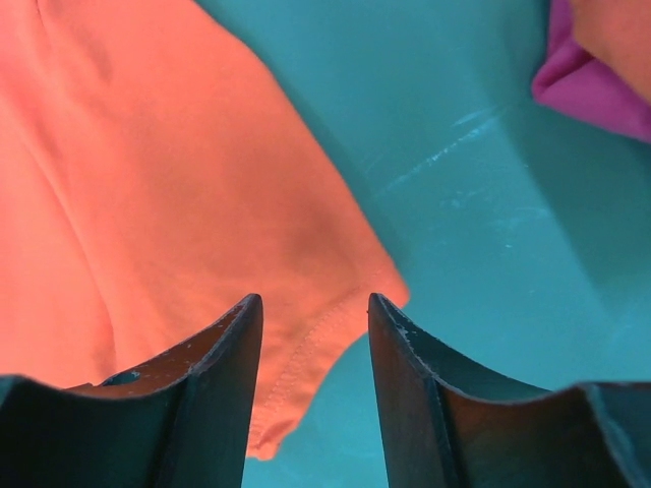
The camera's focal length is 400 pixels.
### What's the distance between the surface at (265,98) and the surface at (135,373)? Reply in plain English.
Straight-line distance, the surface at (265,98) to the surface at (135,373): 13.1 cm.

### Is the surface at (363,142) more distant from the camera than 32 cm?
No

### quick q: the surface at (135,373) farther from cam than the surface at (287,121)?
No

### When you look at this photo, can you tell me which of the two, the surface at (101,14) or the surface at (94,329), is positioned farther away from the camera that took it? Reply in plain English.
Of the surface at (101,14) and the surface at (94,329), the more distant from the viewpoint is the surface at (94,329).

### How far into the scene is the surface at (381,242), counting from the camera? Reply in plain English.
The surface at (381,242) sits 18.2 cm from the camera.

### What's the distance from my viewpoint to the surface at (265,98)? Reply in plain English.
The camera depth at the surface at (265,98) is 17.1 cm.

